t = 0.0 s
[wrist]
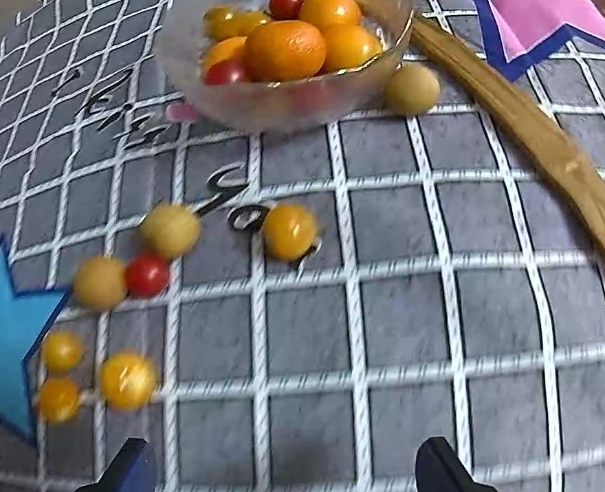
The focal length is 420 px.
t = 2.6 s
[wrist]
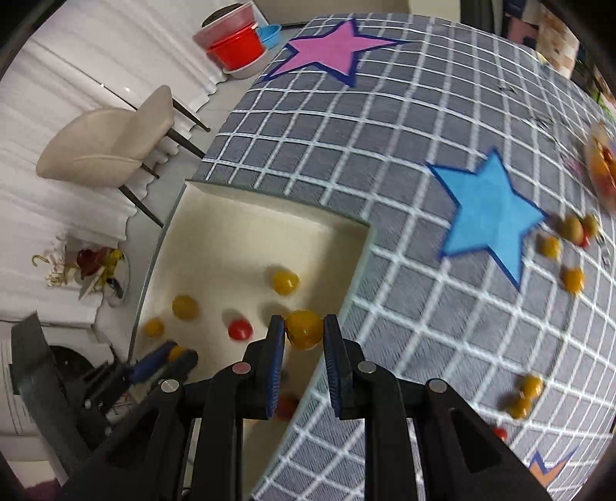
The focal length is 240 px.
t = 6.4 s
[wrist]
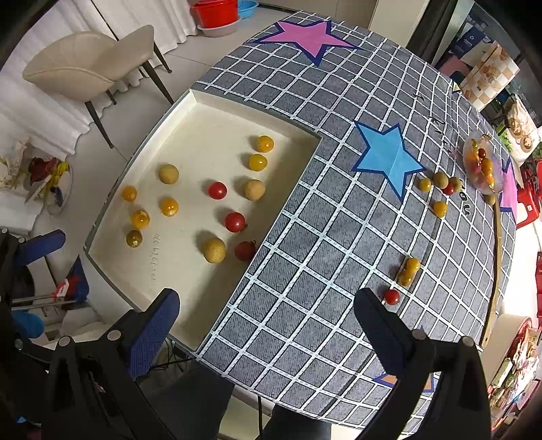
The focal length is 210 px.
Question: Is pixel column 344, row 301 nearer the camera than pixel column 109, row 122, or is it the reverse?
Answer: Pixel column 344, row 301

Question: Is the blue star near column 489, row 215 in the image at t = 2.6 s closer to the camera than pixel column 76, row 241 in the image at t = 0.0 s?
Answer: Yes

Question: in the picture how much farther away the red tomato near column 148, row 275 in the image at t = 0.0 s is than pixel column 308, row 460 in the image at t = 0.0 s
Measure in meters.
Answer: 0.028 metres

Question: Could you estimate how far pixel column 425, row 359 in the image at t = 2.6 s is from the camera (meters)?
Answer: 0.152 metres

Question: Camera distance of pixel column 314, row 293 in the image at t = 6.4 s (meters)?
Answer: 0.231 metres

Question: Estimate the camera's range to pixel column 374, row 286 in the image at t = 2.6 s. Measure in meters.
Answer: 0.177 metres

